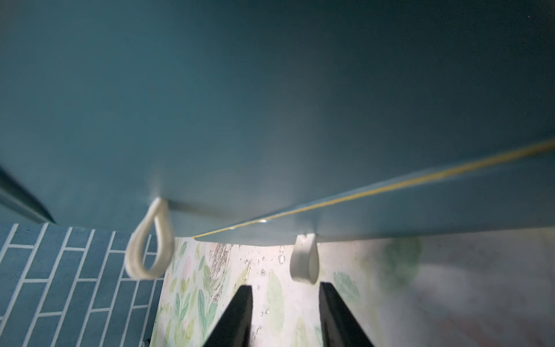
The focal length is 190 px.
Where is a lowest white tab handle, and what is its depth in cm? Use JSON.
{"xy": [303, 265], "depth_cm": 10.7}
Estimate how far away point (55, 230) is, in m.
0.466
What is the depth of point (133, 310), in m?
0.526
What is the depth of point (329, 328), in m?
0.076
